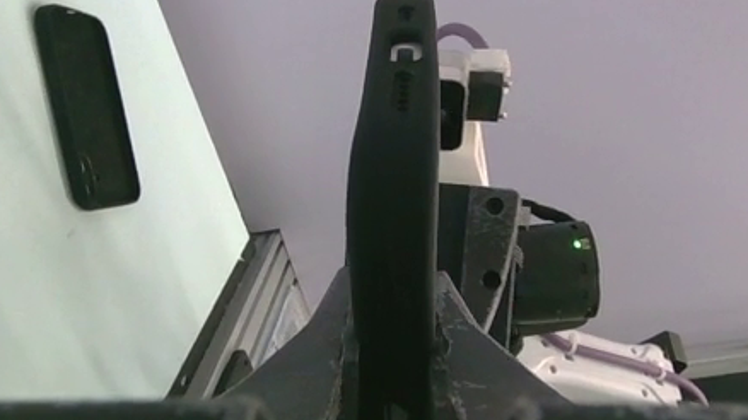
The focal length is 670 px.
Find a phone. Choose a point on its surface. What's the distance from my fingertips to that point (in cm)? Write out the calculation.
Where the fingertips would meet: pixel (395, 283), depth: about 14.9 cm
Phone: pixel (74, 43), depth: about 49.6 cm
Forward = object depth - fingertip depth = 49.6 - 14.9 = 34.7 cm
Right of the fingertips: about -24.5 cm
Down from the fingertips: about -13.7 cm
Total distance = sqrt(forward^2 + right^2 + down^2) = sqrt(34.7^2 + (-24.5)^2 + (-13.7)^2) = 44.6 cm
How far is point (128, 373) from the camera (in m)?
0.50
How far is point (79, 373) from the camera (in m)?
0.45
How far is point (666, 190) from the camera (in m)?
0.81
